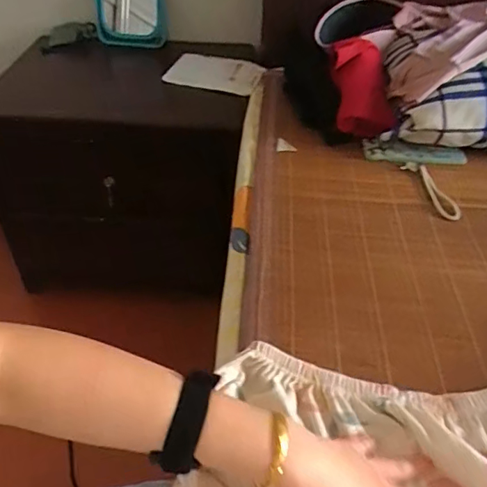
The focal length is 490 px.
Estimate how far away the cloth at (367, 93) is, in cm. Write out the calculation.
Edges: (347, 39), (370, 137)
Real size ≈ 17.5 cm
Size in pixels = √((370 - 347)² + (137 - 39)²) = 101 px
Depth = focal length · real size / size in pixels = 490 · 17.5 / 101 = 84.9 cm
